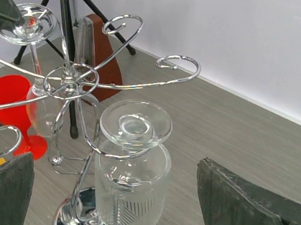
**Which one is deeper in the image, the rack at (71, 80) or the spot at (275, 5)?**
the spot at (275, 5)

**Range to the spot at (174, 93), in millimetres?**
807 millimetres

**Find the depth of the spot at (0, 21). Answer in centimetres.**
33.8 centimetres

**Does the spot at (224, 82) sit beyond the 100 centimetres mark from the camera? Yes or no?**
no

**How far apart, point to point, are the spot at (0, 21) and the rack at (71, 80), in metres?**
0.120 metres

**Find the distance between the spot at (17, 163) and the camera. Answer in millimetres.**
123 millimetres

